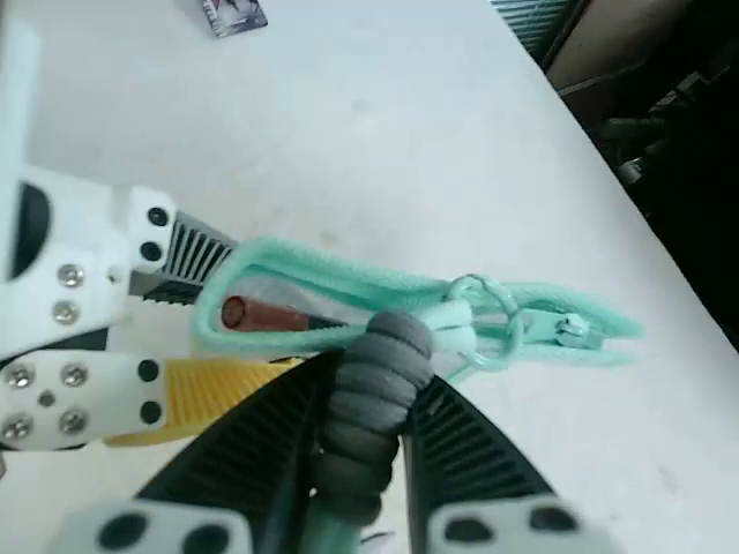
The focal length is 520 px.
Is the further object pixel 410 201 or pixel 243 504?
pixel 410 201

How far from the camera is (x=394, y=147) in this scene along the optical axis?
0.420m

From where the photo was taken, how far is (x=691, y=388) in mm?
423

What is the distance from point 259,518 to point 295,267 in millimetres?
78

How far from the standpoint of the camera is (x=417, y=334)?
120 mm

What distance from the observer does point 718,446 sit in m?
0.411

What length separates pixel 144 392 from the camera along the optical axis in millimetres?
141

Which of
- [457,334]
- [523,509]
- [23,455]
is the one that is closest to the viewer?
[523,509]

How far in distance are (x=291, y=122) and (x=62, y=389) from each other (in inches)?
12.13

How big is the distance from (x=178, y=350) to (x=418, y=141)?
0.820 ft

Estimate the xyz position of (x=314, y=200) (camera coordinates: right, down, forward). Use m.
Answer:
(-0.048, -0.056, 0.376)

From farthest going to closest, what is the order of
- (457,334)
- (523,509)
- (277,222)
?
(277,222) → (457,334) → (523,509)

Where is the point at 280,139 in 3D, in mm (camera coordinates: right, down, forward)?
(-75, -103, 387)

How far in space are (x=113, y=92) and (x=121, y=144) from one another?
42mm

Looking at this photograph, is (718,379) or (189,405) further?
(718,379)

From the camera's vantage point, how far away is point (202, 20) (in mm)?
406

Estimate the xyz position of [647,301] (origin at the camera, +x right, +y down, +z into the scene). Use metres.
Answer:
(0.225, 0.021, 0.443)

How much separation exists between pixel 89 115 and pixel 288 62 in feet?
0.504

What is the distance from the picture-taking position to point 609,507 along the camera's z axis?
360mm

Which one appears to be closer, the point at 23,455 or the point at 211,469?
the point at 211,469

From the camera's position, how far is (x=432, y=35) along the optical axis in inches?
19.25

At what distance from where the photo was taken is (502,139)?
1.522 feet

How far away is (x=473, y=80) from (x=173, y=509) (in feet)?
1.553
